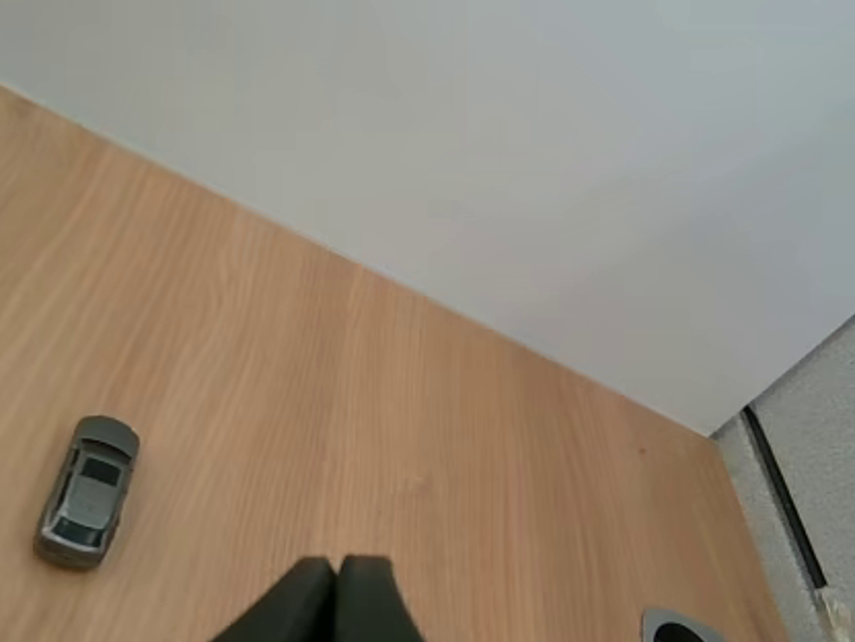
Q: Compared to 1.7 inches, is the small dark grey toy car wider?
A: No
